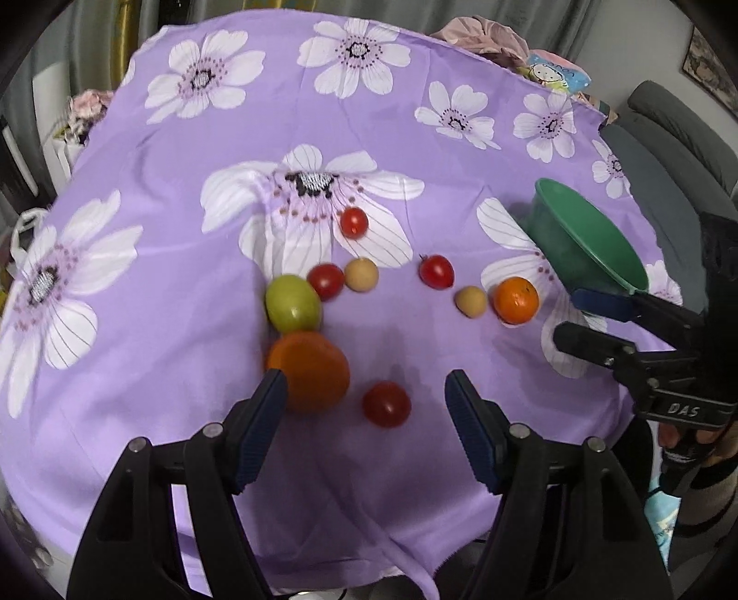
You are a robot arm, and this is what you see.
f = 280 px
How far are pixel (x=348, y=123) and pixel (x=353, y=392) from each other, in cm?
44.0 cm
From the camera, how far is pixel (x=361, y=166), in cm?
32.1 cm
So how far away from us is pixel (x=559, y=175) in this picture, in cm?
62.0 cm
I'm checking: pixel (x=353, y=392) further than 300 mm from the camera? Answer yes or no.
no
